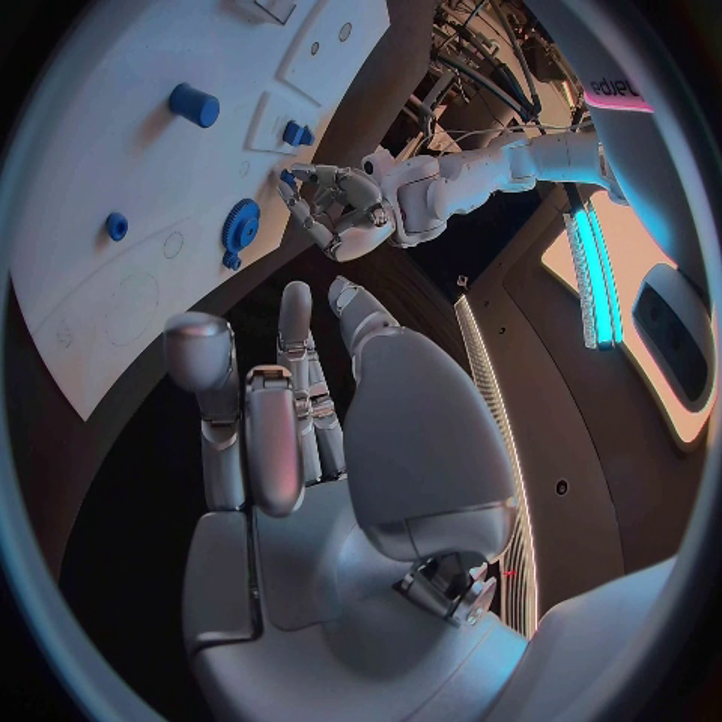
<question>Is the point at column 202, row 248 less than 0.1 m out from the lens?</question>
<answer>no</answer>
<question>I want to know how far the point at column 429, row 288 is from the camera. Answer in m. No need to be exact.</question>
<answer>2.32</answer>
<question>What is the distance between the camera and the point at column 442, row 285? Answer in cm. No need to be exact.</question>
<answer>267</answer>
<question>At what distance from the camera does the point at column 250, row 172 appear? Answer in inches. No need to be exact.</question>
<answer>7</answer>
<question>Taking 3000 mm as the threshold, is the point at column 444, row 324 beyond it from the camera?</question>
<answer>no</answer>
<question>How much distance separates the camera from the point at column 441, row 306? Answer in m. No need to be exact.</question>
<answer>2.29</answer>
